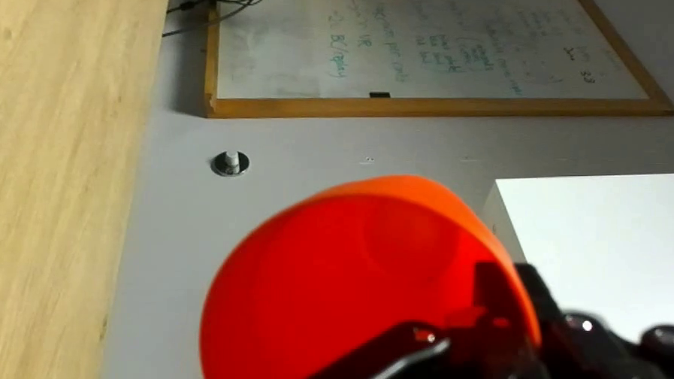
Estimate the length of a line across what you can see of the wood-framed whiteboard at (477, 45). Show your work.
Actual size ≈ 102.1 cm
Edge pixels: (206, 47), (626, 45)
Size in the image = √((626 − 206)² + (47 − 45)²) = 420 px
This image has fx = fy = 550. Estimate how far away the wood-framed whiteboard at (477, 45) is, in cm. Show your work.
Depth = focal length × actual size / size in the image = 550 × 102.1 / 420 = 133.7 cm
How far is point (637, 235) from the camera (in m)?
0.733
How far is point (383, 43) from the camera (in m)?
1.328
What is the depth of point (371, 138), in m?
1.135
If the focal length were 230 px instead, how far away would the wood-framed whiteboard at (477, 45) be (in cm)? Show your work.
Depth = focal length × actual size / size in the image = 230 × 102.1 / 420 = 55.9 cm
